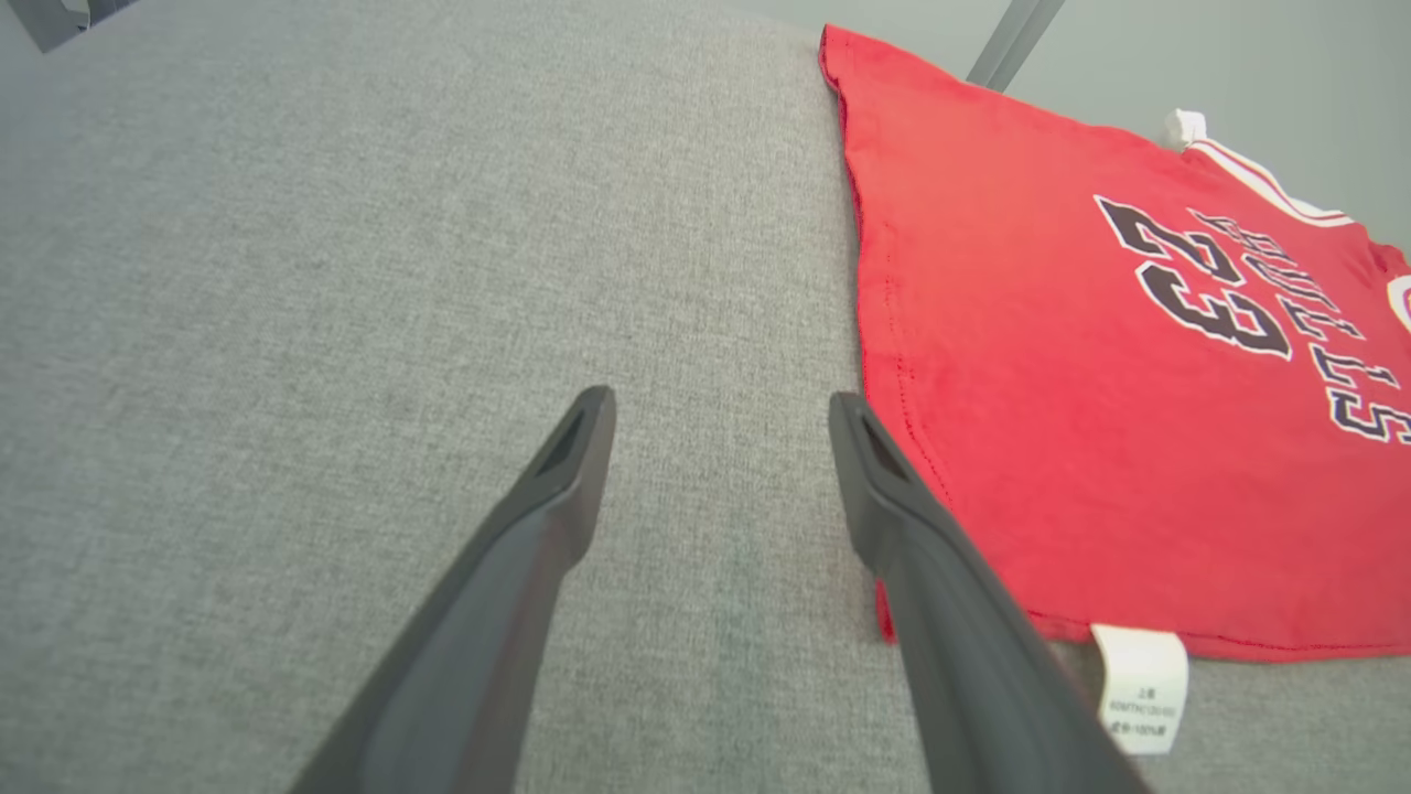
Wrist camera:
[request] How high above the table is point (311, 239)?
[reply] Approximately 0 mm
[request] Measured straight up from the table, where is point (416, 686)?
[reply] Approximately 61 mm
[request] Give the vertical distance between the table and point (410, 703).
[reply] Approximately 61 mm
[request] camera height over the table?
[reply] Approximately 130 mm
